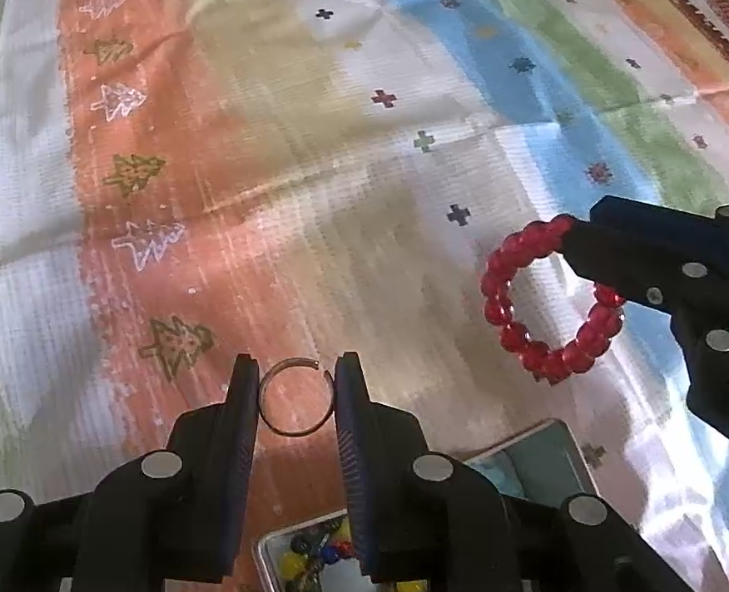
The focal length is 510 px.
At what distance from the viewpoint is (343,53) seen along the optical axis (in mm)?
376

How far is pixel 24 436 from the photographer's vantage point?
215 millimetres

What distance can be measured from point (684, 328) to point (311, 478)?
0.638ft

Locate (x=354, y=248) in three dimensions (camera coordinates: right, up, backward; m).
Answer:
(-0.006, 0.029, -0.307)

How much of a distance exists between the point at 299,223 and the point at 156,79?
0.555 feet

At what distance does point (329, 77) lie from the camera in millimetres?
361

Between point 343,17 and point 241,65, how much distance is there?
112mm

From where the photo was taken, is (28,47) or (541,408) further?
(28,47)

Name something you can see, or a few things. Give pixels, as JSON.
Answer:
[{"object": "thin open metal ring bangle", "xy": [296, 431]}, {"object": "red bead bracelet", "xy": [514, 336]}]

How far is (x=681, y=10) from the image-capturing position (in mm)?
587

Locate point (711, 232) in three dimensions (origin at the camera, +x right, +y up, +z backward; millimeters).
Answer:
(100, 15, -121)

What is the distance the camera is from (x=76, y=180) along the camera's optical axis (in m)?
0.291

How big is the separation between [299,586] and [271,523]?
35mm

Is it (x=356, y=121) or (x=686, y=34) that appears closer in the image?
(x=356, y=121)

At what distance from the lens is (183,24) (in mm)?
369

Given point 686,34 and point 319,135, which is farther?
point 686,34

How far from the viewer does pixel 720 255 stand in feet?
0.377

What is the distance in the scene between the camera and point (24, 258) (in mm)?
246
